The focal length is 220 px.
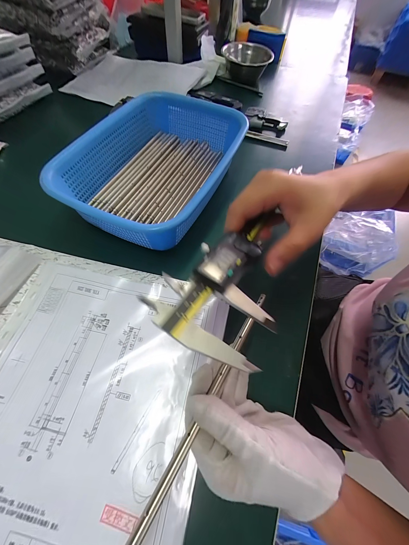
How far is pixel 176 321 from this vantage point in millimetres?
138

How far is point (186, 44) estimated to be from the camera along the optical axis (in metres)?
0.52

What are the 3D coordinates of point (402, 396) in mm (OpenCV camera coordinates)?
(174, 110, 190)

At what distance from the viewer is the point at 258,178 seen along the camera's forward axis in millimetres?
189

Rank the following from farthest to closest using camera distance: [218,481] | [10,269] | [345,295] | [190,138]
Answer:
1. [190,138]
2. [345,295]
3. [10,269]
4. [218,481]

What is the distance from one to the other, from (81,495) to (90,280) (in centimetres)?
20.1

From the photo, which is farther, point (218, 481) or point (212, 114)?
point (212, 114)

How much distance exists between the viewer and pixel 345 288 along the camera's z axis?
37.3cm

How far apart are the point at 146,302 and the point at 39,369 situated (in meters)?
0.13

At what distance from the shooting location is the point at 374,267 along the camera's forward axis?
2.067ft

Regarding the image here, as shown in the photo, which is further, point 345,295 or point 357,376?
point 345,295

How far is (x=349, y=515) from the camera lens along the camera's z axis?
164 mm

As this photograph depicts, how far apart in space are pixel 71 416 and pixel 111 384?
43 millimetres

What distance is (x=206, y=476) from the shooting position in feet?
0.50

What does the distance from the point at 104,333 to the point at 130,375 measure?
0.186 feet

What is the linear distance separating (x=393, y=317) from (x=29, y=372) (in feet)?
1.21

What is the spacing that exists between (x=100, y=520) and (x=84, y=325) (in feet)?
0.55

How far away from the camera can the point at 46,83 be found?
1.505 feet

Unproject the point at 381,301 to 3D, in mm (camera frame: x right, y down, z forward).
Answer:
(194, 32, 236)

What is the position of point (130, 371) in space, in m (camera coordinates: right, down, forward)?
(-0.077, 0.104, 0.225)

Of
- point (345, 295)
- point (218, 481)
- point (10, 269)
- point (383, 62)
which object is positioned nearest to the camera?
point (218, 481)

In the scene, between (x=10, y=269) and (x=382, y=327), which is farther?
(x=10, y=269)

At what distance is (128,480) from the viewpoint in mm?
185
